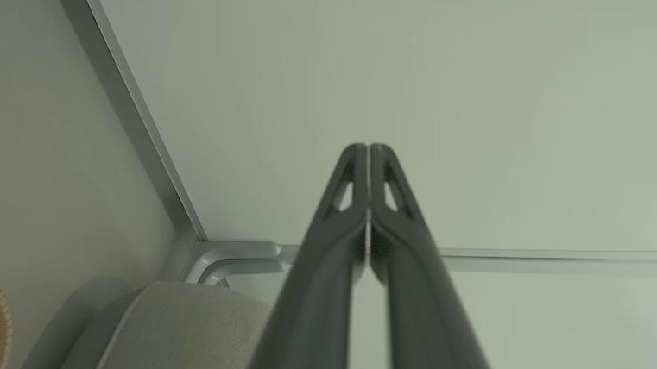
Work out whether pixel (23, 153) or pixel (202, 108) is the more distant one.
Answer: pixel (202, 108)
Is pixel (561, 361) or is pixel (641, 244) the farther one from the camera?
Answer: pixel (561, 361)
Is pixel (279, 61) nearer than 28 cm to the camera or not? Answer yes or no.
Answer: no
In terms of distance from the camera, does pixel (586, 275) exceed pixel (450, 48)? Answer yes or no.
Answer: yes
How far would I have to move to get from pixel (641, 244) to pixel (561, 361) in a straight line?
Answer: 46.0 cm
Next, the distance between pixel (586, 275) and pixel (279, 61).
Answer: 73.5 cm
